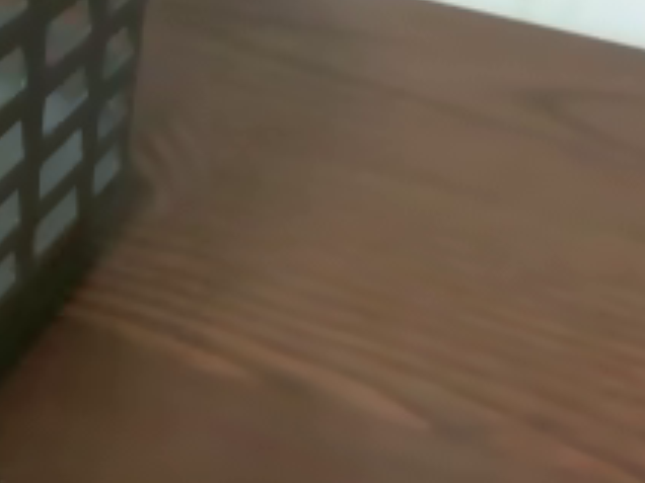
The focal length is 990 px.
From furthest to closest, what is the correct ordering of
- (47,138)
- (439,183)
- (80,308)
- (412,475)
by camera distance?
1. (439,183)
2. (80,308)
3. (412,475)
4. (47,138)

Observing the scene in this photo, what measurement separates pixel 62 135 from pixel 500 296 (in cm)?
18.1

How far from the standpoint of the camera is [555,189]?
0.453m

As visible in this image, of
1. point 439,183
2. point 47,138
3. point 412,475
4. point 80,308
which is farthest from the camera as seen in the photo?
point 439,183

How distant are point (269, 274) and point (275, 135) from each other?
101mm

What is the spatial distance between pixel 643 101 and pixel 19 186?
36.7cm

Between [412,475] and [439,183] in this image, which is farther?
[439,183]

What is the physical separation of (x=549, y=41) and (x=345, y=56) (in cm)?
13.2

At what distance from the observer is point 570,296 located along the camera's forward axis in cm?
39.2

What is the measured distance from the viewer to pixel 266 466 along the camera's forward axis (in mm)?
313

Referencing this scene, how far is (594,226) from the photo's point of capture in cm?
43.1

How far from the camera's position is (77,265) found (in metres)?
0.363

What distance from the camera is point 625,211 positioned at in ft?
1.458

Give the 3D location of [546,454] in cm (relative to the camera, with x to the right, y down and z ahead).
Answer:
(7.5, 7.0, 32.6)

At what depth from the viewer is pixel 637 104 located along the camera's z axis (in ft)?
1.731

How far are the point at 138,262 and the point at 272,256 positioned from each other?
0.051 meters

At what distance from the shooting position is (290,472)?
311mm

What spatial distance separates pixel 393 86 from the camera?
0.516m

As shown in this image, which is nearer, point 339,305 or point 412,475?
point 412,475

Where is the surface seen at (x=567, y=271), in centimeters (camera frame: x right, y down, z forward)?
(10.2, 1.2, 40.5)

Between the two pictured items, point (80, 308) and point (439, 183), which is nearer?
point (80, 308)

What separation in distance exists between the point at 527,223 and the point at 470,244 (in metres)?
0.033

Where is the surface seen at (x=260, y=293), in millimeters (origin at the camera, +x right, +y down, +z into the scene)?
(-22, 19, 376)
